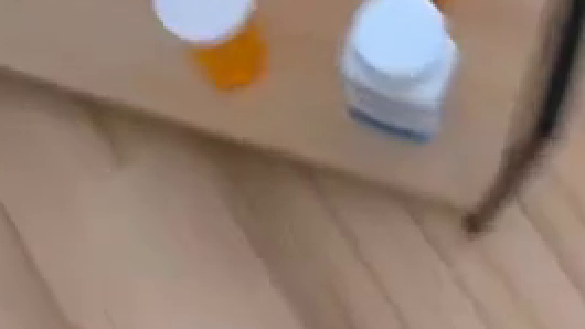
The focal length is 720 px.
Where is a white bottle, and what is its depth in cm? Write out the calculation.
Position in the image: (402, 51)
Endpoints: (344, 48), (451, 75)
Span in pixels = sqrt((451 - 344)^2 + (75 - 48)^2) = 110 px
Real span: about 4.9 cm
Distance from the camera = focal length * real span / span in pixels = 720 * 4.9 / 110 = 32.1 cm
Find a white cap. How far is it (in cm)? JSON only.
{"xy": [206, 1], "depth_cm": 32.8}
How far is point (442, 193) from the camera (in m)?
0.379
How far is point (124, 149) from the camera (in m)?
0.432
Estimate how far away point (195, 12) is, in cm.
32.7
